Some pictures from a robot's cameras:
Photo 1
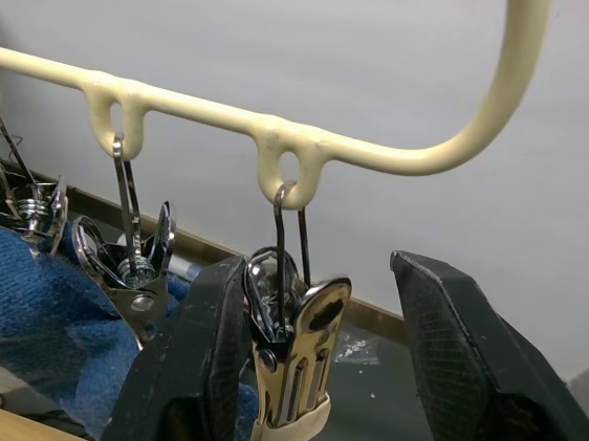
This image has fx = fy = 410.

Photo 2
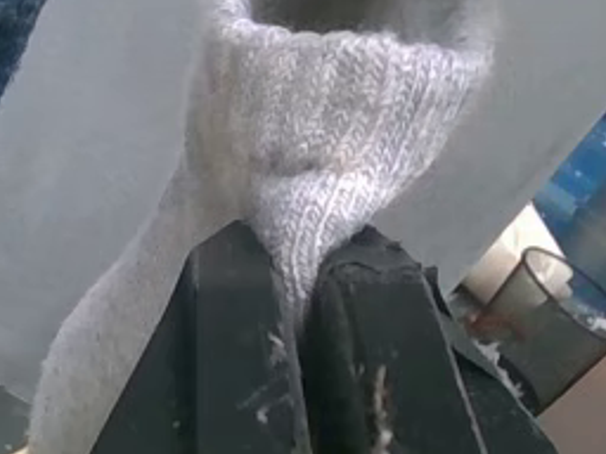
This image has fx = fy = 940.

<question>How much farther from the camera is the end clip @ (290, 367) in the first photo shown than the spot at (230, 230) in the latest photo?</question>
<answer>29 mm</answer>
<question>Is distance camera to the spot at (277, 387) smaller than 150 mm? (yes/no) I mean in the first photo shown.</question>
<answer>Yes</answer>
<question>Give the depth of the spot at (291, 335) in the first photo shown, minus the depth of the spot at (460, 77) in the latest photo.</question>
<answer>23 mm</answer>
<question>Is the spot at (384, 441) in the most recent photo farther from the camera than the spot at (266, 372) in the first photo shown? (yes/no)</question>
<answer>No</answer>
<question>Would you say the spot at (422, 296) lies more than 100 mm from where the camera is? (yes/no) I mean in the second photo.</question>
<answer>No</answer>
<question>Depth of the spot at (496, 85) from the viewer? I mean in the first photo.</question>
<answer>80 mm</answer>
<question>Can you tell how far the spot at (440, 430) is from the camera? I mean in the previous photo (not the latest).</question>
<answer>75 mm</answer>
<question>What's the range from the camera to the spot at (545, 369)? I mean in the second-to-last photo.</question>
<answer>63 mm</answer>
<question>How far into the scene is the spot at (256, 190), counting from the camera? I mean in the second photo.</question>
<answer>85 mm</answer>
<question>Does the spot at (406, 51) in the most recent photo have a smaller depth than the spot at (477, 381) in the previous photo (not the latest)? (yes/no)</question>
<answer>No</answer>
